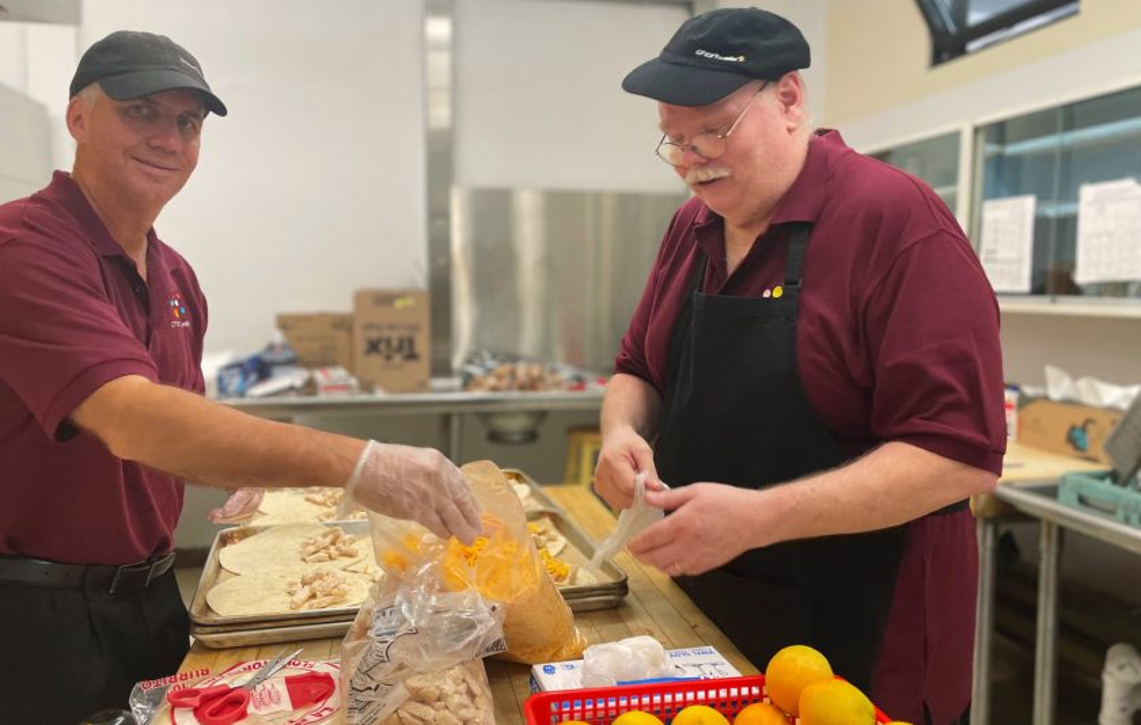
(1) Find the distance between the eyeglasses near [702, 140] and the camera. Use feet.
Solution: 5.3
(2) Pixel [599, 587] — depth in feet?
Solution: 5.5
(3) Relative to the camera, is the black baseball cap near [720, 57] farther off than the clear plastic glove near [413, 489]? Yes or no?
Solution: Yes.
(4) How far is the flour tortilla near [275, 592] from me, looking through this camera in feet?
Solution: 5.4
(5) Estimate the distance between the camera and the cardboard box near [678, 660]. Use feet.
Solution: 4.8
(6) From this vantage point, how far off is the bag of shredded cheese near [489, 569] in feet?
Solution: 4.8
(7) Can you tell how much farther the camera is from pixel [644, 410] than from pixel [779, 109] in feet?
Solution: 0.9
